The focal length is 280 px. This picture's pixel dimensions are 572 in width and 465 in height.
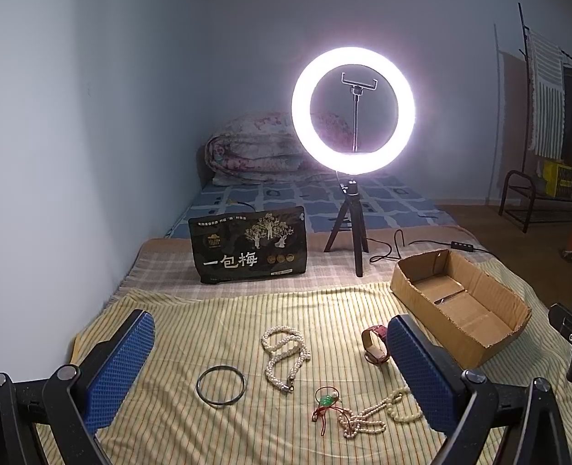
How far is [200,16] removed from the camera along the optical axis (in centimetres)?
117.8

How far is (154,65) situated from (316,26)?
4.004 ft

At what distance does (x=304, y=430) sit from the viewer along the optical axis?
0.952 feet

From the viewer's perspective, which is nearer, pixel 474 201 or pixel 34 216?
pixel 34 216

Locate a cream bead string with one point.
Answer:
(395, 416)

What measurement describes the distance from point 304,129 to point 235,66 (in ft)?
4.556

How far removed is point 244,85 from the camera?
160.2 centimetres

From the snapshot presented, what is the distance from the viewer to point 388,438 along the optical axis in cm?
26.4

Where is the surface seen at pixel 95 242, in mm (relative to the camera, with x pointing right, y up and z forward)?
(-391, -20, 487)

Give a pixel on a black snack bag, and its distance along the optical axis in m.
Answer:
(249,250), 0.581 m

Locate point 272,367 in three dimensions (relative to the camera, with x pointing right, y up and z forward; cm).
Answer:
(-1.8, -20.1, 38.8)

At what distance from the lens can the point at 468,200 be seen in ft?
6.546

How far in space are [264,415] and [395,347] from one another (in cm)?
29.3

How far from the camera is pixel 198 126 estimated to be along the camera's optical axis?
1288 mm

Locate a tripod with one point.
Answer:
[354,128]

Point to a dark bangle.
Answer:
[220, 385]

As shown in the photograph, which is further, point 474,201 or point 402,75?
point 474,201

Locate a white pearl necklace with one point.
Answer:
(285,357)

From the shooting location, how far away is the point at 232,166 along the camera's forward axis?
4.245 ft

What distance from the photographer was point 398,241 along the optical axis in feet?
2.435

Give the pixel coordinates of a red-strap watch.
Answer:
(375,344)

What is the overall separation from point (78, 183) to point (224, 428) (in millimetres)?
492
